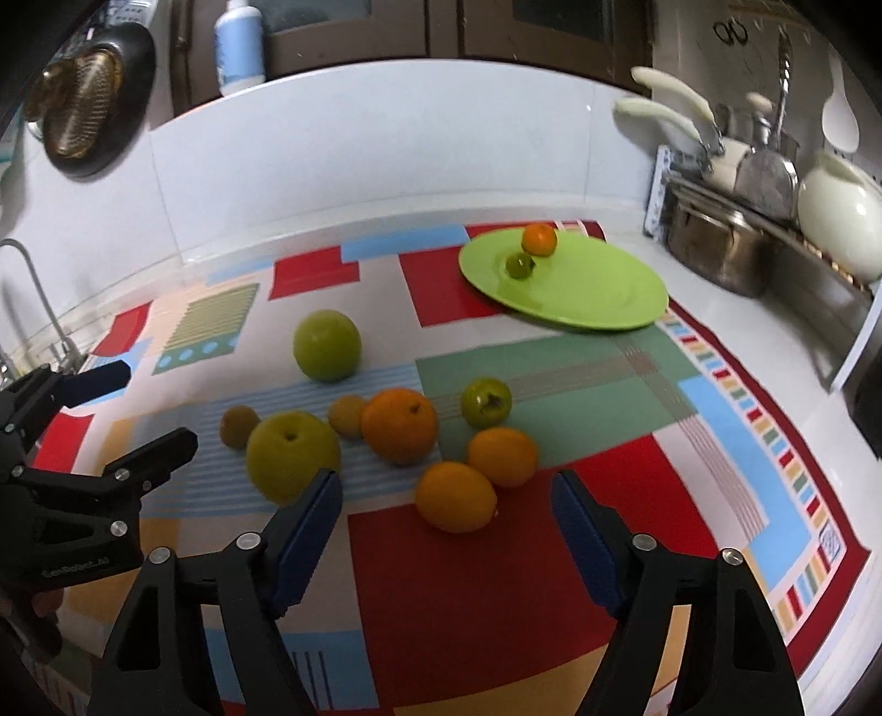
With the gripper opened to 1.4 centimetres, will the small green fruit at (485, 403) fit between the fingers?
=> no
Which of the small green fruit at (485, 403) or the green plate at (589, 284) is the shorter distance from the camera?
=> small green fruit
What is the true 3D distance from the green plate at (589, 284) to the small green fruit at (485, 403)? (in centimeters) Number only.
=> 21.8
